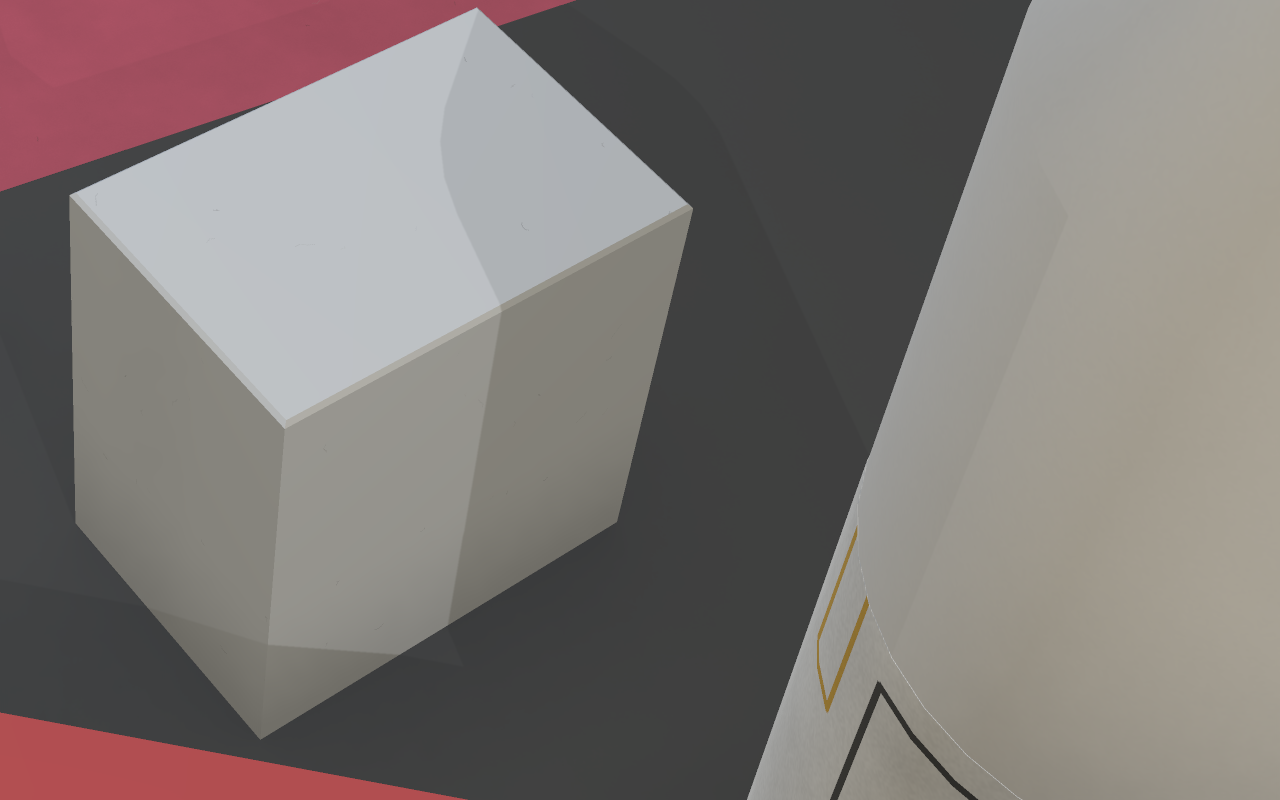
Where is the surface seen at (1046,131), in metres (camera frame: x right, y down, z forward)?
(0.041, -0.027, 0.262)

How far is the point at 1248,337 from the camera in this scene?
0.25 meters

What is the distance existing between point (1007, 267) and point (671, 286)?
0.641 feet

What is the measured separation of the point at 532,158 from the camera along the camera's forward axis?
17.73 inches

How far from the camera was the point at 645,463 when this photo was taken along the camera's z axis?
530 millimetres

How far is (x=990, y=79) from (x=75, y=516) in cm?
24.6

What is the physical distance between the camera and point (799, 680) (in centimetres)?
35.7

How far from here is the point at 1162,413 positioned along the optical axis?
0.26 meters

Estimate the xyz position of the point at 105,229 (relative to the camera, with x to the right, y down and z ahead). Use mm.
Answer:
(-87, -28, 426)

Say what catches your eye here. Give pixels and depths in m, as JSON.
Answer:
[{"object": "box", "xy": [363, 359], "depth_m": 0.416}]

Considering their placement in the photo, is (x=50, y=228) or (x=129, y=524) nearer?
(x=129, y=524)

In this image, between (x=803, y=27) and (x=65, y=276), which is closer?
(x=65, y=276)

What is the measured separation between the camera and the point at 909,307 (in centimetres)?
56.9

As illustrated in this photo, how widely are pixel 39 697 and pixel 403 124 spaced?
124mm

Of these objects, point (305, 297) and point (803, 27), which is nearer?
point (305, 297)

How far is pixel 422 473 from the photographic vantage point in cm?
44.8

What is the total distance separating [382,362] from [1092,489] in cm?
17.1

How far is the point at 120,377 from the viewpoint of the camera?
0.45 m
